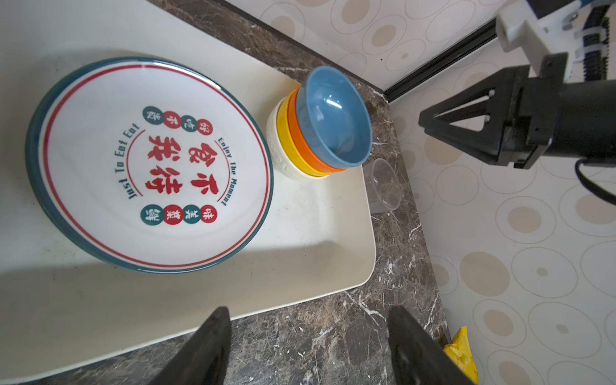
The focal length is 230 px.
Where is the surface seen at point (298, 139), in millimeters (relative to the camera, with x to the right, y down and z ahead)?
(-10, -56, 258)

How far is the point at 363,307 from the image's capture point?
0.395 metres

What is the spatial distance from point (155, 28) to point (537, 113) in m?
0.330

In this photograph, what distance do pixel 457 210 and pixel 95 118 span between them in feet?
2.431

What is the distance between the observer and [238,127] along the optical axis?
0.932ft

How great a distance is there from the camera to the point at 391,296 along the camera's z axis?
457mm

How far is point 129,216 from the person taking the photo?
197 mm

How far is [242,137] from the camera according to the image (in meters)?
0.286

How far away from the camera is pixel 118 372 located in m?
0.187

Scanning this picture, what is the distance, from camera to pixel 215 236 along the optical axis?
23.7 centimetres

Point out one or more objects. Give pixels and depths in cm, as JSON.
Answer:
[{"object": "plate", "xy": [152, 163], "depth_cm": 22.0}]

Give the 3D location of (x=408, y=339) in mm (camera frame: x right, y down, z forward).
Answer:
(34, 46, 77)

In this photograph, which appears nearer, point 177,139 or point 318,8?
point 177,139

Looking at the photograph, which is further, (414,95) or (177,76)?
(414,95)

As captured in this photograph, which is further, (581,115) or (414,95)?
(414,95)

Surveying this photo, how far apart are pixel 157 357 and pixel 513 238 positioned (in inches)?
28.01

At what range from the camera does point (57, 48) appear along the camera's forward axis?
19.0 centimetres

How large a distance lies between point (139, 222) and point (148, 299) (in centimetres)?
6.6
